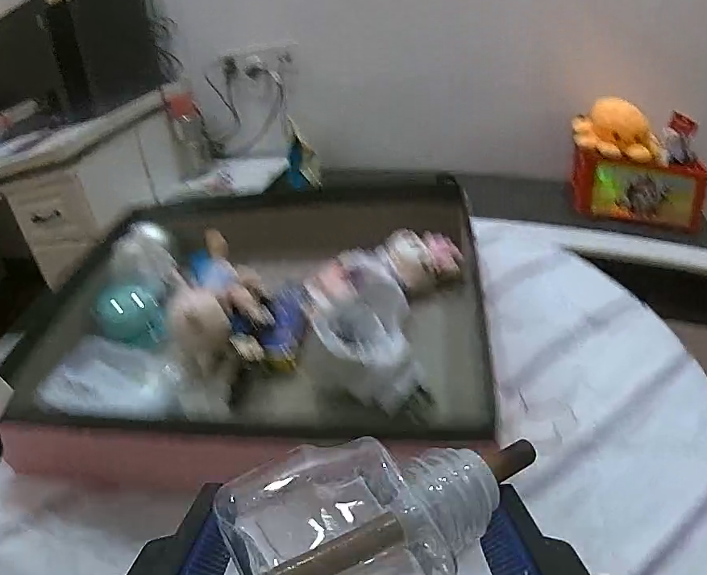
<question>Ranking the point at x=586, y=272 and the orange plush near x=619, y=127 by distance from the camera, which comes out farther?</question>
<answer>the orange plush near x=619, y=127</answer>
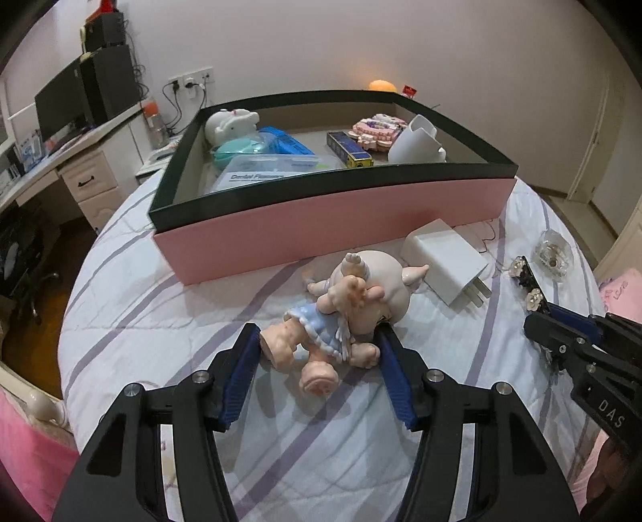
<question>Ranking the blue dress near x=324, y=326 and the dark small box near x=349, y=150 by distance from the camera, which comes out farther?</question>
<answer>the dark small box</answer>
